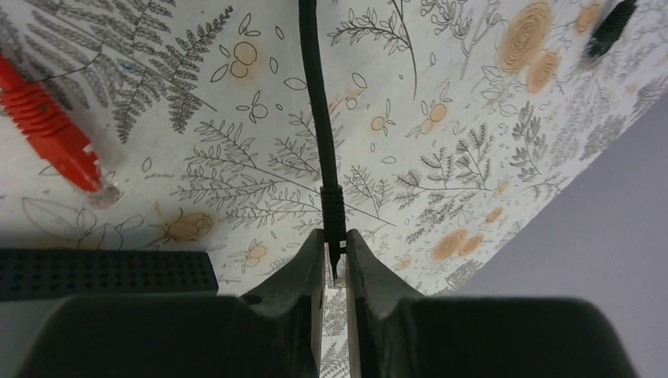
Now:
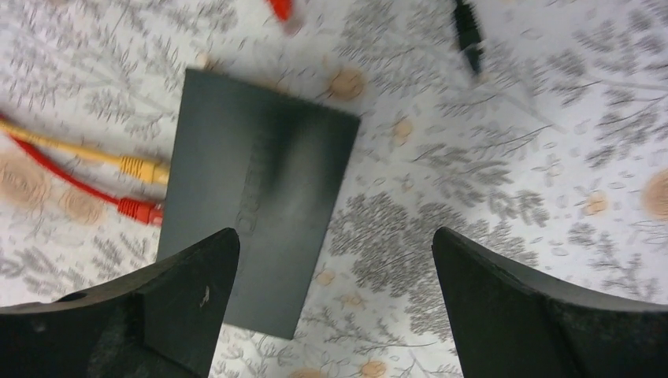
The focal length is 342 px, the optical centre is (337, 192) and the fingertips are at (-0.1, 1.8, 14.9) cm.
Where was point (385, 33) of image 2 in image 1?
[244, 170]
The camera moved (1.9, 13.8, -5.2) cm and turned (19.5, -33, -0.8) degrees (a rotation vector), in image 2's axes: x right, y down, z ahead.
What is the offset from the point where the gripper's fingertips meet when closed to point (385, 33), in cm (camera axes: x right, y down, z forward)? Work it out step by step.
Same point in image 1: (244, 170)
Lens distortion: small
Corrected for the turn = (244, 170) rotated by (-19.5, 33, 0.8) degrees = (449, 293)
Shift in y = 293 − 33 = 260 px
Pixels from centre = 293 − 192 = 101 px
Depth = (focal length × move down − pixels from centre × move ahead) / shift = (342 × 13.8 − 101 × (-5.2)) / 260 = (4719.6 − (-525.2)) / 260 = 5244.8 / 260 = 20.2 cm
Right of the camera = (x − centre x) × depth / focal length = (385 − 337) × 20.2 / 342 = 2.8 cm
Down from the camera = (y − centre y) × depth / focal length = (33 − 192) × 20.2 / 342 = -9.4 cm
Offset = (right, down, depth) − fingertips = (2.8, -9.4, 20.2) − (-0.1, 1.8, 14.9) = (2.9, -11.2, 5.3) cm
Between the fingers? no
